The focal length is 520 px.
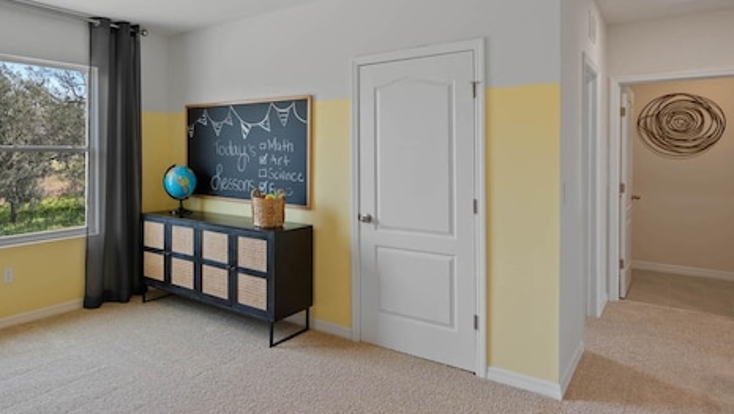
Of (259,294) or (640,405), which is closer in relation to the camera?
(640,405)

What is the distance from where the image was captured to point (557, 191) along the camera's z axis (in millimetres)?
2882

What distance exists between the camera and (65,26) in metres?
3.95

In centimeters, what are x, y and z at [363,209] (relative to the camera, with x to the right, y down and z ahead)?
(-3, 2, 358)

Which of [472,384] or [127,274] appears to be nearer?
[472,384]

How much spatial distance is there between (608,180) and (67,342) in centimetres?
441

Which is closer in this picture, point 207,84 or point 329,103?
point 329,103

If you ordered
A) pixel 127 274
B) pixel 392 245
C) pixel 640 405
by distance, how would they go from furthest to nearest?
pixel 127 274 > pixel 392 245 > pixel 640 405

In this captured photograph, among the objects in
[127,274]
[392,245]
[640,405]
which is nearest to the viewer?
[640,405]

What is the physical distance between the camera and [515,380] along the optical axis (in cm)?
304

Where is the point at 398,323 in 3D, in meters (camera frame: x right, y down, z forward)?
(0.20, 0.76, 3.48)

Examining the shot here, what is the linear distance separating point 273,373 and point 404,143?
1631 millimetres

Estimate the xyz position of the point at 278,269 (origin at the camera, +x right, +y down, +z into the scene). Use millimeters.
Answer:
(-608, 426, 3535)

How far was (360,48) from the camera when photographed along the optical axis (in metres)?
3.52

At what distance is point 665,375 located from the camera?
3.25 metres

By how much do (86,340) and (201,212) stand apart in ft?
4.78

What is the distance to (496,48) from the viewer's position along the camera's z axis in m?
3.02

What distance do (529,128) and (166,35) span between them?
3.43 metres

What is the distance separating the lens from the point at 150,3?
3.72 m

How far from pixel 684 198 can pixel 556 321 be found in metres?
3.83

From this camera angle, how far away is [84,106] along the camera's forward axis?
417cm

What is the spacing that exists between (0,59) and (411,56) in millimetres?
2966

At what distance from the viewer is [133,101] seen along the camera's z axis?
434 centimetres
